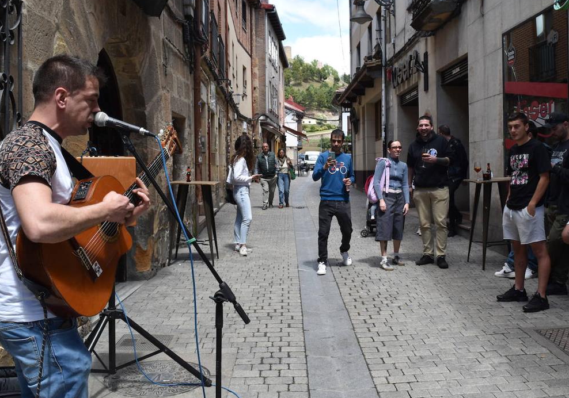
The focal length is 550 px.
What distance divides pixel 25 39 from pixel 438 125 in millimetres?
9112

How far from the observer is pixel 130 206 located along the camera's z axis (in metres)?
1.99

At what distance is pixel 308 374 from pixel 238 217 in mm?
4833

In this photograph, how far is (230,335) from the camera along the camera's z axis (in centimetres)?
474

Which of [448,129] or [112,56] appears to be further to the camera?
[448,129]

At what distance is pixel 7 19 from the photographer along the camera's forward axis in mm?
3473

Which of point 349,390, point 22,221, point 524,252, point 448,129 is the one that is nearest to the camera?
point 22,221

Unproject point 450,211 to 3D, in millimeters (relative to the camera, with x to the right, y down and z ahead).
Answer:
(2965, 221, 9708)

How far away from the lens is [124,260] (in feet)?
21.4

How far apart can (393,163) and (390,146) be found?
0.80 ft

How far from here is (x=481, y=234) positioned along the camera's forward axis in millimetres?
8807

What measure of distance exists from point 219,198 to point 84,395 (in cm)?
1423

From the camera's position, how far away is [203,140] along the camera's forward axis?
11.5m

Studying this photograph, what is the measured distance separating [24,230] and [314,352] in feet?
9.58

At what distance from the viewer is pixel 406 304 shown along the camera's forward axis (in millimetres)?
5514

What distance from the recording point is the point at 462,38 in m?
9.62

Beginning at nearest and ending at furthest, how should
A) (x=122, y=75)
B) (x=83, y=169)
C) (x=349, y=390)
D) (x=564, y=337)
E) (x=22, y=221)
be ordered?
1. (x=22, y=221)
2. (x=83, y=169)
3. (x=349, y=390)
4. (x=564, y=337)
5. (x=122, y=75)

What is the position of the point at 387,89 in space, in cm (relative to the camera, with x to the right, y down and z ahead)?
(307, -327, 1623)

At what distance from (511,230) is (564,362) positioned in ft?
6.03

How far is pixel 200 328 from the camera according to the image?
4.87m

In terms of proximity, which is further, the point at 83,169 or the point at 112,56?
the point at 112,56

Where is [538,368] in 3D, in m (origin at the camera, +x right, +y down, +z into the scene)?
(1.76, 1.18, 3.78)

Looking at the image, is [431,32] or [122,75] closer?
[122,75]
